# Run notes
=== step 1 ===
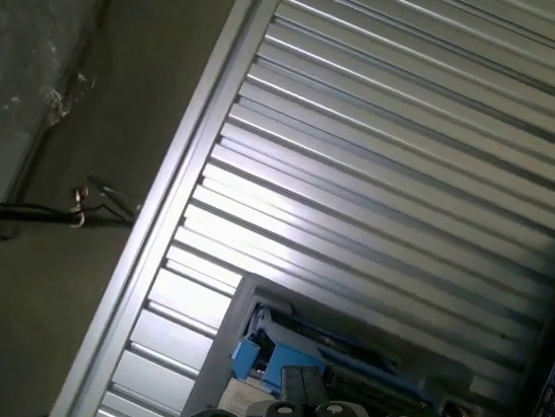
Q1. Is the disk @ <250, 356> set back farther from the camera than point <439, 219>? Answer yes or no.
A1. No

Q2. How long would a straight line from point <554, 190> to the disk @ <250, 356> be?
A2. Approximately 32.0 centimeters

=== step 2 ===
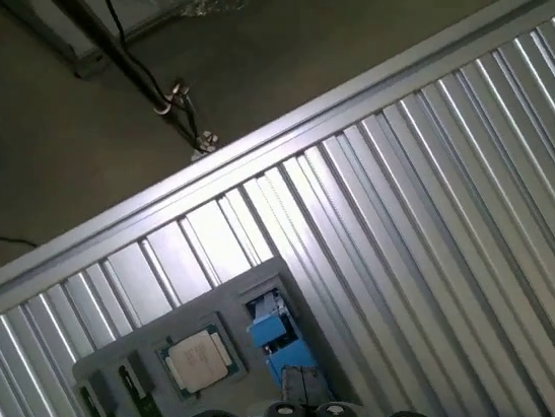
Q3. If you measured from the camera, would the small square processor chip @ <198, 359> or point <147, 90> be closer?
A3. The small square processor chip @ <198, 359>

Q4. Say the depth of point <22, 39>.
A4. Approximately 124.5 centimeters

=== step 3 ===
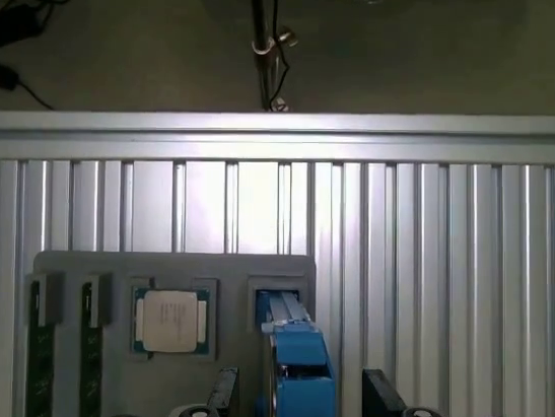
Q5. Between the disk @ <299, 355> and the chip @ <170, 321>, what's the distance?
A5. Approximately 16.0 centimeters

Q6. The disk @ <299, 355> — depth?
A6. Approximately 13.1 centimeters

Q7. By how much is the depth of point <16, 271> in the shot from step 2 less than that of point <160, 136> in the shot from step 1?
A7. 84.6 centimeters

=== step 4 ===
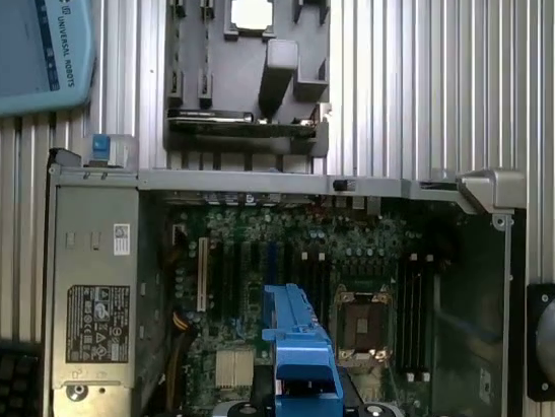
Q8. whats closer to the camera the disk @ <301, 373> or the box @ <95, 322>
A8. The disk

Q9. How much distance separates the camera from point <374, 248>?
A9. Approximately 49.7 centimeters

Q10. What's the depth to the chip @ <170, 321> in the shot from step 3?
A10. Approximately 26.7 centimeters

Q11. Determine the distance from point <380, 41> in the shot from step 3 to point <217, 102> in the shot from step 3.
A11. Approximately 49.5 centimeters

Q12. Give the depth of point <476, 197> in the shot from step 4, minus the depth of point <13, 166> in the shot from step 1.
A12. -73.9 centimeters

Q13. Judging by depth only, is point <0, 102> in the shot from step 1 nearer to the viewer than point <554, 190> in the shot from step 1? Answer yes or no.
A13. No

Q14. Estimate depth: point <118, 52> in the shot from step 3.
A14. Approximately 116.3 centimeters

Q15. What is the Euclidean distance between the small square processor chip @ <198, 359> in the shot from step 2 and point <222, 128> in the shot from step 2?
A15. Approximately 94.6 centimeters

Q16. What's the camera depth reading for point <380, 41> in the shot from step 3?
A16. Approximately 115.8 centimeters

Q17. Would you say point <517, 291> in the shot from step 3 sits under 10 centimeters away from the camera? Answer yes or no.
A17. No

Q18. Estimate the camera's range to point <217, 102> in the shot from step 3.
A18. Approximately 115.2 centimeters

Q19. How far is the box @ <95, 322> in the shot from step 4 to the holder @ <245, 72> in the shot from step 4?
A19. Approximately 33.6 centimeters

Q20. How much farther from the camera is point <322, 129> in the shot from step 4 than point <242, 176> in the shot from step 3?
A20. 21.4 centimeters

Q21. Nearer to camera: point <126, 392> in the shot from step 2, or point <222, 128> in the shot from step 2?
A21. Point <126, 392> in the shot from step 2

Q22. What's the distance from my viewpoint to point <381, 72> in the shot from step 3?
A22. Approximately 114.9 centimeters

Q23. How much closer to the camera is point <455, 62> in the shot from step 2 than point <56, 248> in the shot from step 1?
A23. 82.1 centimeters

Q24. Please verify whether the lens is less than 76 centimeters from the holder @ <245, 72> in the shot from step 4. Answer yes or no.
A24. Yes

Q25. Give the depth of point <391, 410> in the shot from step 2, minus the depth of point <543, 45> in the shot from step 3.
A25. -84.4 centimeters

